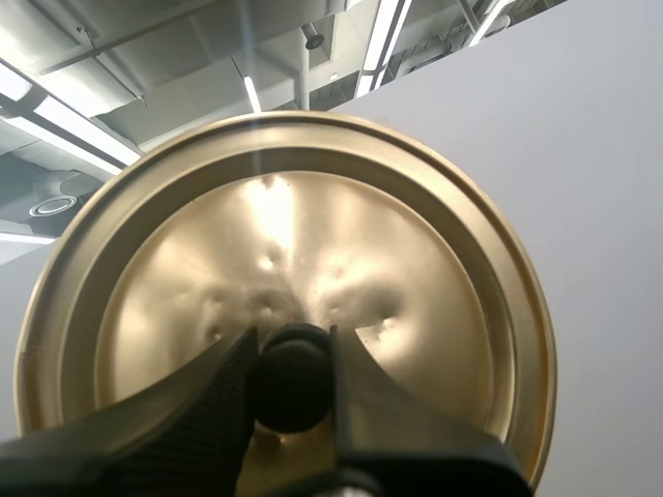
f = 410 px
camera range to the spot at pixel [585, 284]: 29.7 cm.
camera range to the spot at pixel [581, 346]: 29.2 cm.
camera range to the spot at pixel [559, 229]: 30.4 cm.
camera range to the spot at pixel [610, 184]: 30.6 cm.
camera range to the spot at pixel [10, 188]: 134.3 cm.
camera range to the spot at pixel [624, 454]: 27.9 cm.
